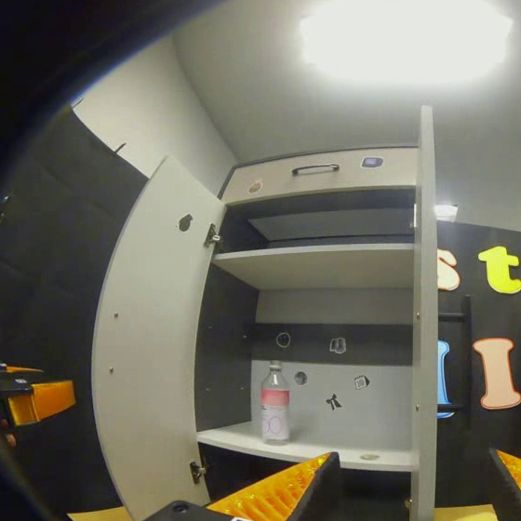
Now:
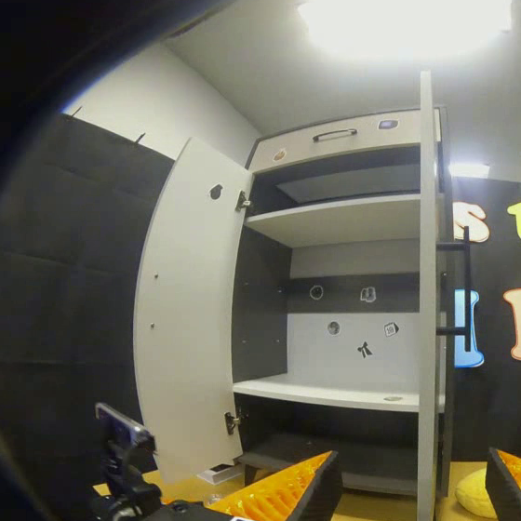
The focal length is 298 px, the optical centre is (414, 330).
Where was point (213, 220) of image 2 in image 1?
[180, 253]
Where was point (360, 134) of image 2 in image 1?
[342, 171]
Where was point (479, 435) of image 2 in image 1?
[452, 485]
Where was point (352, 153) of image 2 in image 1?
[332, 191]
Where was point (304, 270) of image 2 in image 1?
[271, 315]
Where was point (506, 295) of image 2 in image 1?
[476, 345]
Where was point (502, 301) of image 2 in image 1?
[472, 351]
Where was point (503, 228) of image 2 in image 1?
[473, 275]
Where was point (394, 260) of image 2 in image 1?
[367, 310]
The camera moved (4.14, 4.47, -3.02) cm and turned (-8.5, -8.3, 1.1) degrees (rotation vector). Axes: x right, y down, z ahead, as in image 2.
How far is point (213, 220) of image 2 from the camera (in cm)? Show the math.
In image 1: (180, 253)
Lens distortion: too large to triangulate
Depth ≈ 59.7 cm
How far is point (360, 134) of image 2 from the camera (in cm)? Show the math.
In image 1: (342, 171)
Lens distortion: too large to triangulate
Depth ≈ 61.3 cm
